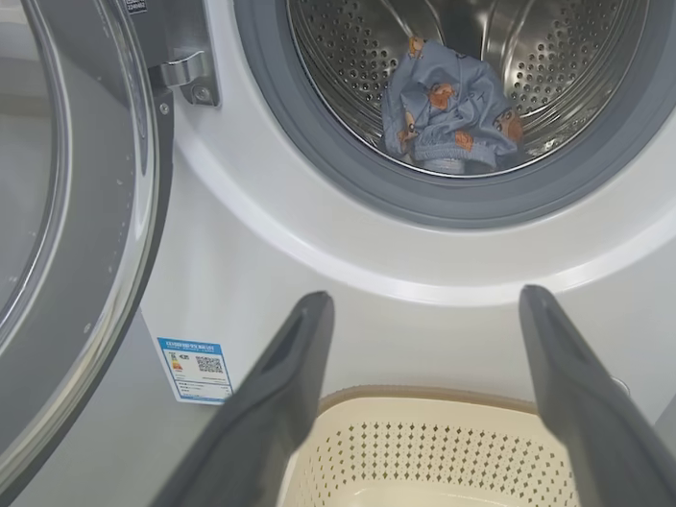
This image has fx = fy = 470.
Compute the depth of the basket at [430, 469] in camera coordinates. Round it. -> 20 in.
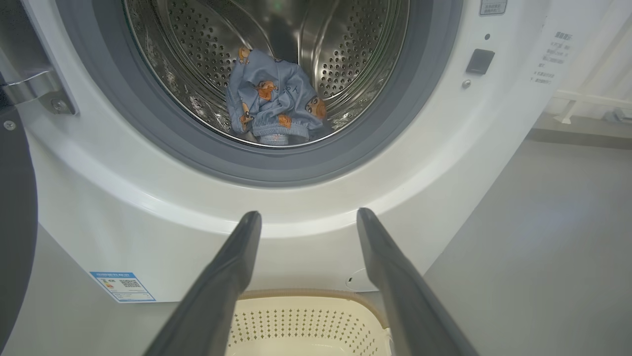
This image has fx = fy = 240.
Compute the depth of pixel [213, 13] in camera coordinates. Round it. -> 18 in.
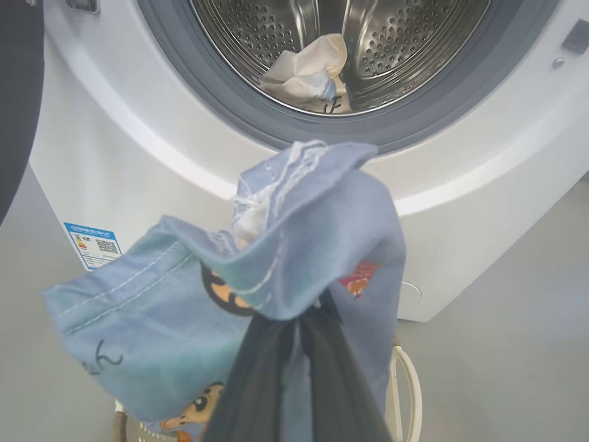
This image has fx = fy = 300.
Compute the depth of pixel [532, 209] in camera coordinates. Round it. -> 13 in.
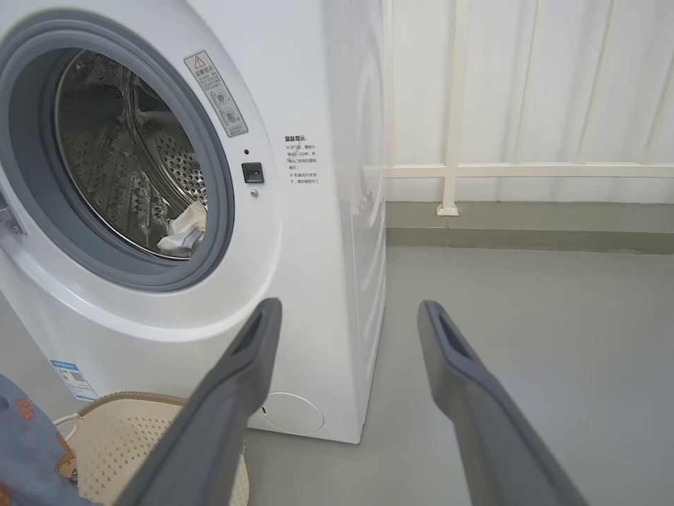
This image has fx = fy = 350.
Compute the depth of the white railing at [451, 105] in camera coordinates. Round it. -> 38 in.
